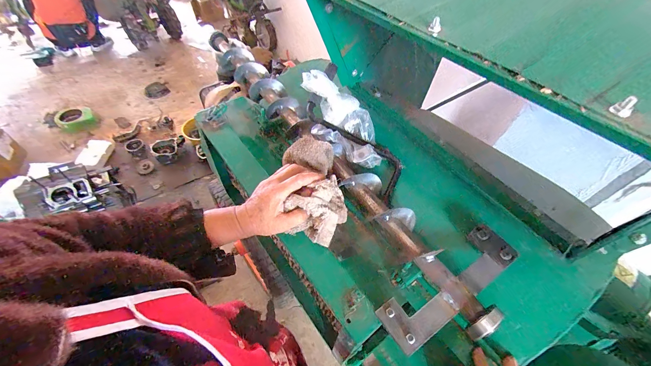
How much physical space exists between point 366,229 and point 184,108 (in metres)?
2.589

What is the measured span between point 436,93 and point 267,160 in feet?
2.965

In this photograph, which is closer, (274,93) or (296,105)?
(296,105)

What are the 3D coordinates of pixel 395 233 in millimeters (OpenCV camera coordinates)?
(108, 77, 424)

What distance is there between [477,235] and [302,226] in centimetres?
26.4

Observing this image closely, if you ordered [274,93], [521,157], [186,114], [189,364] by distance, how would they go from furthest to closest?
[186,114] → [521,157] → [274,93] → [189,364]

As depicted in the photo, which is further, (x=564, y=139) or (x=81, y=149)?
(x=81, y=149)

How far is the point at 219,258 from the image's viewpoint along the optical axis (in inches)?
17.10

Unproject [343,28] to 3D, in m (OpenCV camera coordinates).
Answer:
(0.033, -0.283, 0.503)

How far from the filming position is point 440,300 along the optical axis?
0.365 m

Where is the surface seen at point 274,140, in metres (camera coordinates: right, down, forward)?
(-0.120, -0.101, 0.652)

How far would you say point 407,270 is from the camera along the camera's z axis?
17.00 inches

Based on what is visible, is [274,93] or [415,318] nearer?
[415,318]

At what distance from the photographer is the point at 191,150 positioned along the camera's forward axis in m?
2.120

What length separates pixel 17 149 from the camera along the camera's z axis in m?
1.942

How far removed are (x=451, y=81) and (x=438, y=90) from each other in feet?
0.222

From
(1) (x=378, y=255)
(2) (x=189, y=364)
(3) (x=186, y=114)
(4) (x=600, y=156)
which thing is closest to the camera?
(2) (x=189, y=364)

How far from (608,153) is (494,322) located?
2.731ft

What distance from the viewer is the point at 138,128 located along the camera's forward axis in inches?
90.94

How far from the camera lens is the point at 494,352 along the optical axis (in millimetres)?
385

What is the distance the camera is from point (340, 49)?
0.546 m

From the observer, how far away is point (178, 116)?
2489 mm

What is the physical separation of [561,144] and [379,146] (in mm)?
777
